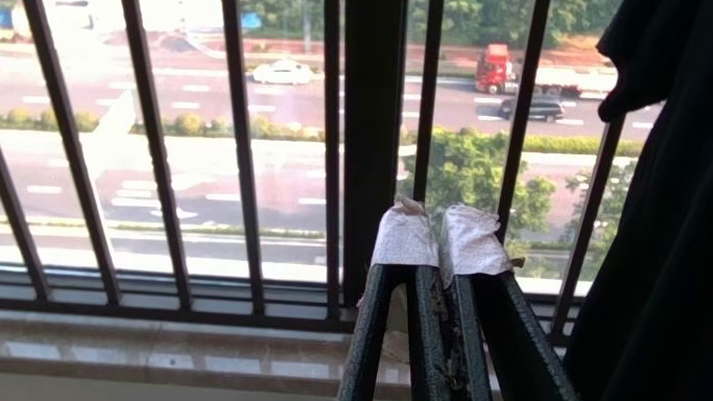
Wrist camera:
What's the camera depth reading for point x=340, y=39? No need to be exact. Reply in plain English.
Around 95 cm.
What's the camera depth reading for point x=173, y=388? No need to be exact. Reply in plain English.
Around 125 cm.
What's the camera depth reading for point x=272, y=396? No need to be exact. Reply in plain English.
Around 123 cm.
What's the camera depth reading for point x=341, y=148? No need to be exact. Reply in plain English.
Around 106 cm.
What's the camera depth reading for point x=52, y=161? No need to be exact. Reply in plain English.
Around 112 cm.
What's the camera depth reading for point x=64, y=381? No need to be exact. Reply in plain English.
Around 128 cm.
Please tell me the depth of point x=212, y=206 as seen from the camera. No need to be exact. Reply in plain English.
About 115 cm.
